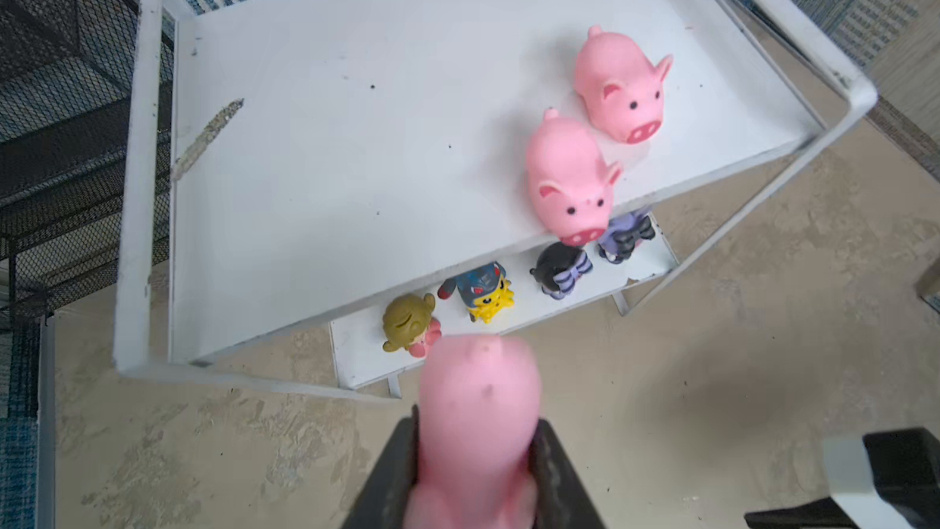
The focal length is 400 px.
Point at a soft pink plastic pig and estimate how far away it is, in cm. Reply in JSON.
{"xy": [470, 507], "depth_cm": 7.5}
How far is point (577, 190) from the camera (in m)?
0.146
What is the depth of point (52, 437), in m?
0.492
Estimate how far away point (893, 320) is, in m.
0.445
